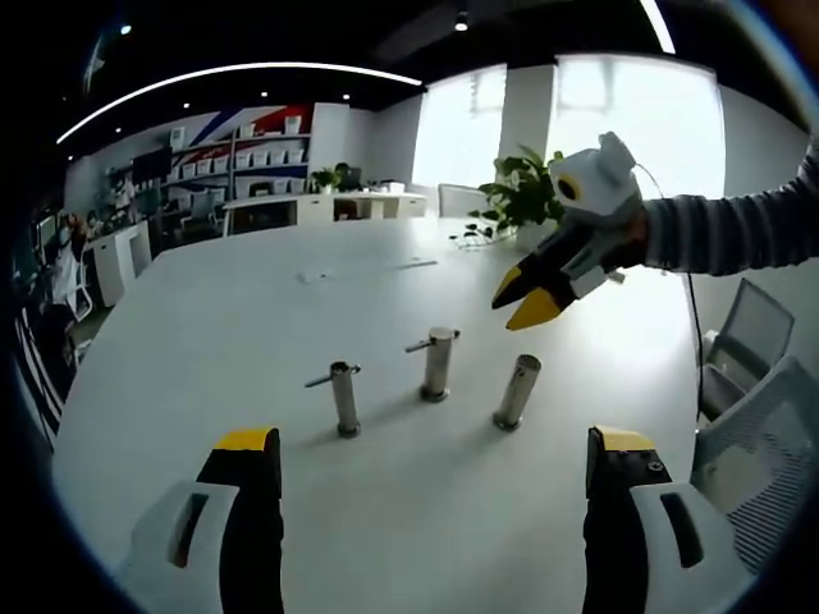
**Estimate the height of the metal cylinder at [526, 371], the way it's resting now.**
It's 0.065 m tall.

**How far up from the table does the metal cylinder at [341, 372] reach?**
It's 0.063 m tall.

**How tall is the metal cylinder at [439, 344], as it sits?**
Its top is 0.064 m up.

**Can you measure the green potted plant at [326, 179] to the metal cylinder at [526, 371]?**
3.252 m

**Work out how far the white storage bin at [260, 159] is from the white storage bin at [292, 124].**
Straight line: 0.849 m.

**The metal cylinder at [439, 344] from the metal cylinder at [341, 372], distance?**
Approximately 0.079 m.

